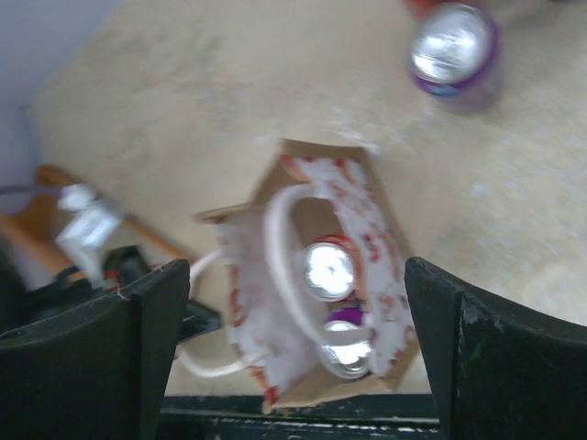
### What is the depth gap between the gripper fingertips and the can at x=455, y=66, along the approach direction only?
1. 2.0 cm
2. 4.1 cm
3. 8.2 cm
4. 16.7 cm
4.

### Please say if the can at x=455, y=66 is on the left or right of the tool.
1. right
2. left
1.

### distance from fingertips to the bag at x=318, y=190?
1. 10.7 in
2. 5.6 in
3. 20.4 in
2.

